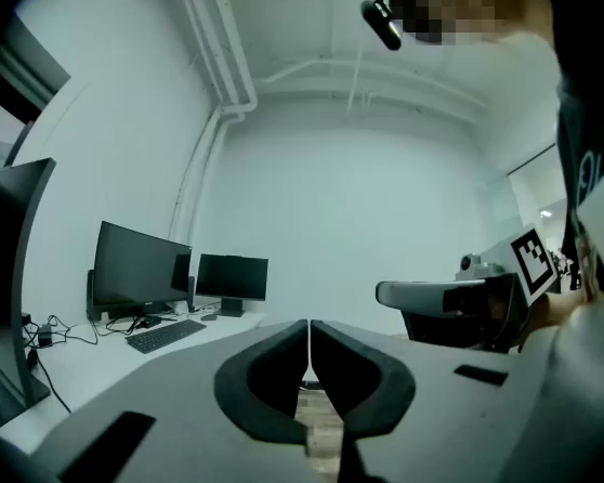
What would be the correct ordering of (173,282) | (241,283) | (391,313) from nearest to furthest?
1. (173,282)
2. (241,283)
3. (391,313)

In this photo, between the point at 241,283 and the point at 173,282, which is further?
the point at 241,283

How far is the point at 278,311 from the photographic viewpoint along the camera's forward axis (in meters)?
1.34

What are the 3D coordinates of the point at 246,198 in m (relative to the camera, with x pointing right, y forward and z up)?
(-0.561, 1.575, 0.431)

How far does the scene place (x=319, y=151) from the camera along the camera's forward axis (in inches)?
67.15

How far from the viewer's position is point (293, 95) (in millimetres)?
1989

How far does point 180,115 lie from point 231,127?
1001mm

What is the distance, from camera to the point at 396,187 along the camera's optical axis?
5.200 feet

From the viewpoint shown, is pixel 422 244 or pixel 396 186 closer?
pixel 422 244

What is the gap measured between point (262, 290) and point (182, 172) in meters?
1.19

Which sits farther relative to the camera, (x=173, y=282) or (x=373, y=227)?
(x=373, y=227)

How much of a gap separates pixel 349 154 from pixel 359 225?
86.6cm

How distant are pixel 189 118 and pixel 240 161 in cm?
69.9

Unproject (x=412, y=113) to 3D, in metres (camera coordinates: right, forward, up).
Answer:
(1.764, 1.912, 2.071)

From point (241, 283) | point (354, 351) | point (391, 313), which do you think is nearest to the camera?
point (354, 351)

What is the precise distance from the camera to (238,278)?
1.18m

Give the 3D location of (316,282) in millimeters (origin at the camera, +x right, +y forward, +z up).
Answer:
(127, 1394, -354)

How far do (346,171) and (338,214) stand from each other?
0.52m

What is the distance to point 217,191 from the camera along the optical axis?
1.60 m

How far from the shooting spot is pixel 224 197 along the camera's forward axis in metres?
1.58

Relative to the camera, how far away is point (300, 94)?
1.98 meters

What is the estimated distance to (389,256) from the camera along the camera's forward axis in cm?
142.6

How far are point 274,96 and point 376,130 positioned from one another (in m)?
1.57
